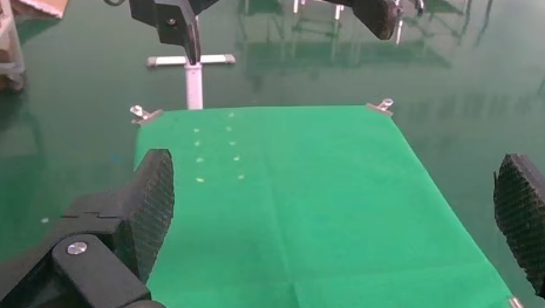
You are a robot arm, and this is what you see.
[request] What distance separates the green cloth at (298,216) from the camera (m)?
[reply] 0.911
[request] Which one is more in the foreground, the point at (25,176) or the point at (305,301)?
[reply] point at (305,301)
[request] how far the green cloth at (298,216) from the point at (402,234)
(in m)
[reply] 0.184
[request] What's the camera depth reading for the point at (209,158) (m)?
[reply] 1.065
